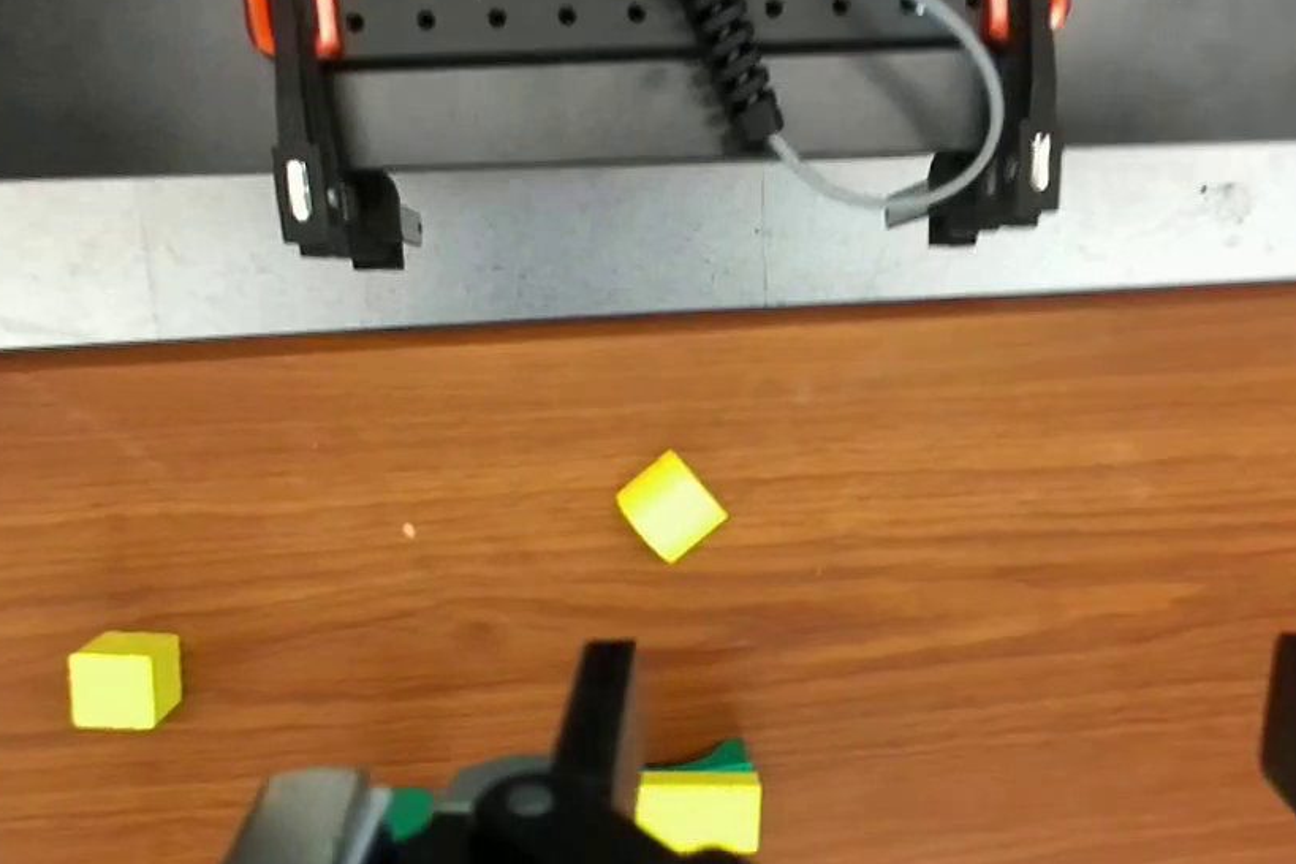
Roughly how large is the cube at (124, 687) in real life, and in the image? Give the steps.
Real size ≈ 3.6 cm
Edges: (124, 632), (124, 730)
Size in the image = 730 - 632 = 98 px
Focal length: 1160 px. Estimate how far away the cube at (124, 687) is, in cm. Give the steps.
Distance from the camera = focal length * real size / size in the image = 1160 * 3.6 / 98 = 42.6 cm
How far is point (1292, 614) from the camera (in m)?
0.51
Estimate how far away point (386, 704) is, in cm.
48.2
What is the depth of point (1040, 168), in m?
0.43
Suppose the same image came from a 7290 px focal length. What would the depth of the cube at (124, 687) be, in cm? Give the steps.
Distance from the camera = focal length * real size / size in the image = 7290 * 3.6 / 98 = 267.8 cm
